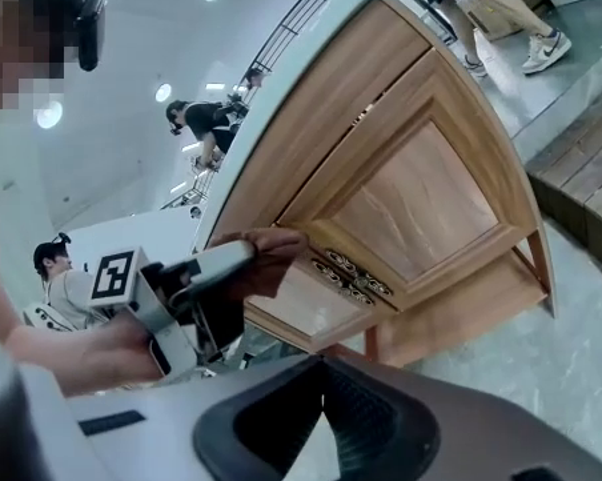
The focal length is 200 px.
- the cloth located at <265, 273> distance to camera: 0.23 m
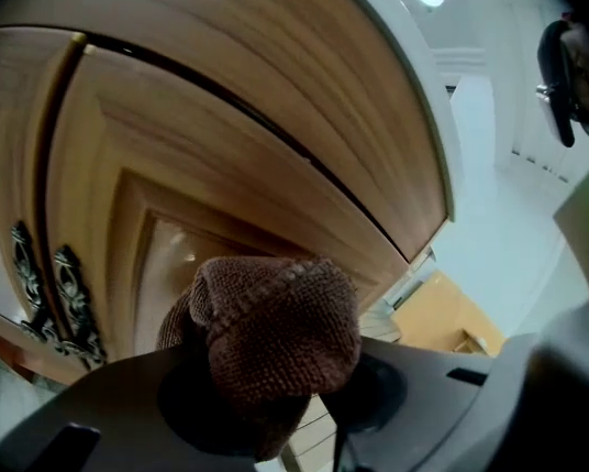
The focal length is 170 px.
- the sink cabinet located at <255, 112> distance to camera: 0.05 m
